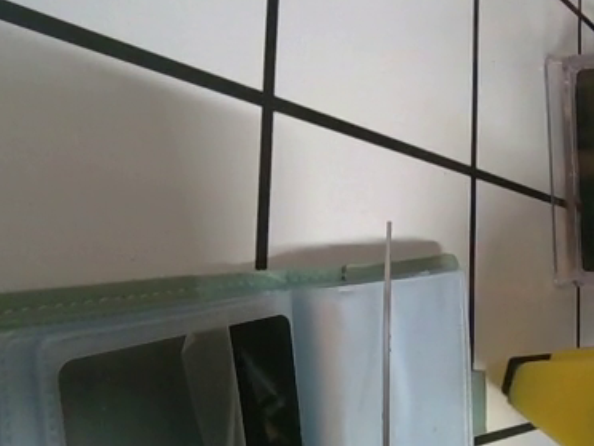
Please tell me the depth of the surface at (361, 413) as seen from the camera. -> around 16.4 centimeters
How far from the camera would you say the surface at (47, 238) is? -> around 12.6 centimeters
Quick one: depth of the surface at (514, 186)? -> around 25.4 centimeters
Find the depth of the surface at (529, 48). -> around 27.0 centimeters
